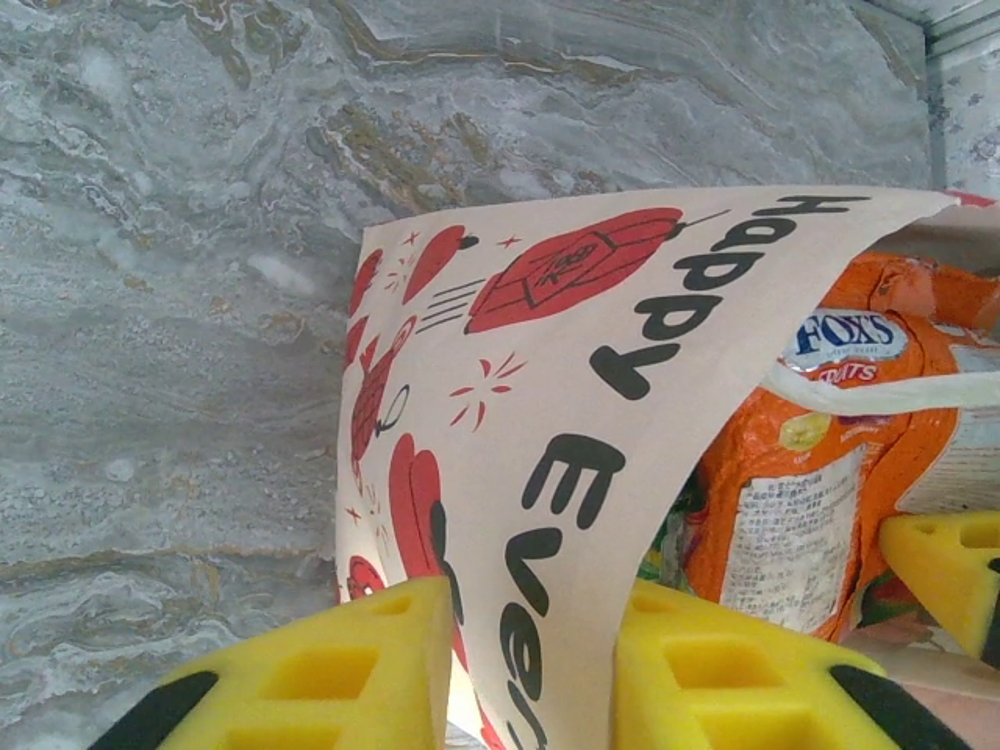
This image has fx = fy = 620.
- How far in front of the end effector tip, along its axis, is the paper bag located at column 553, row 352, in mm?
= 31
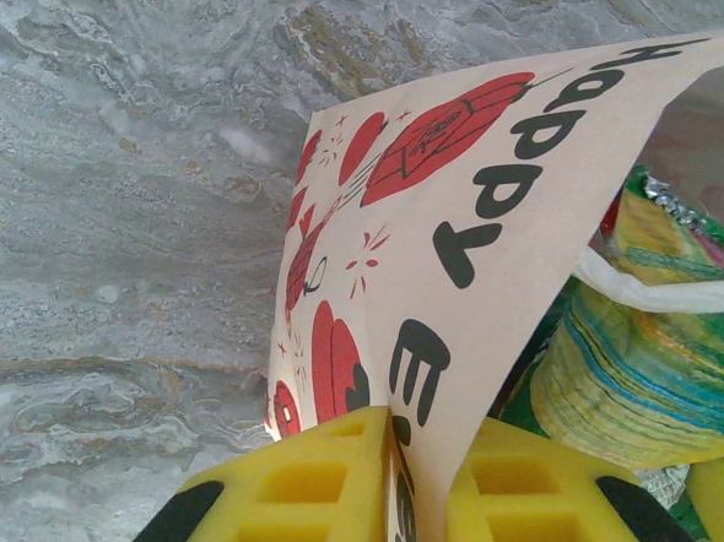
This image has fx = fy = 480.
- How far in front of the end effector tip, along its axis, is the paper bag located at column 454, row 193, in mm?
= 25
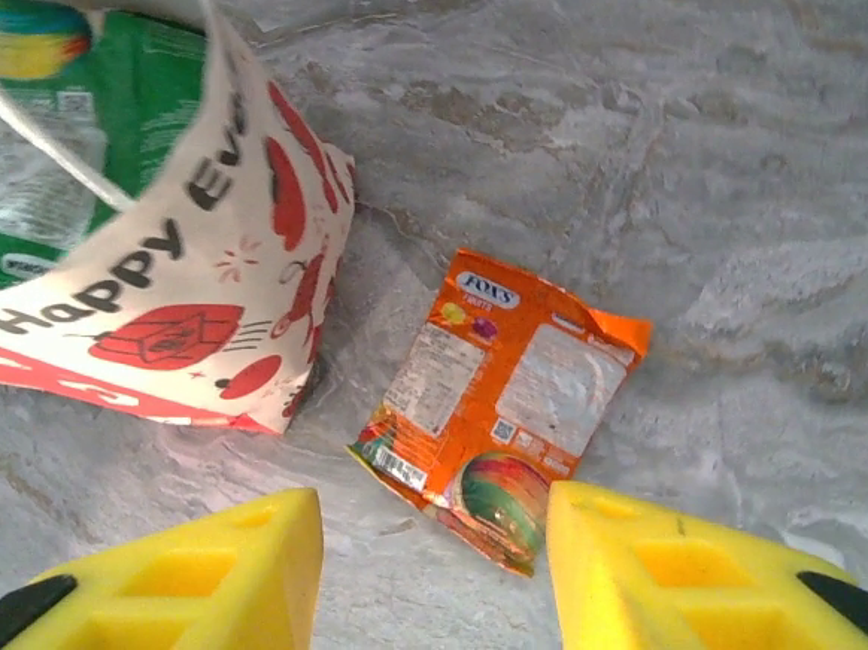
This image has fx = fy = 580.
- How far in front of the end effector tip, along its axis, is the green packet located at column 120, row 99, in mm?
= 185
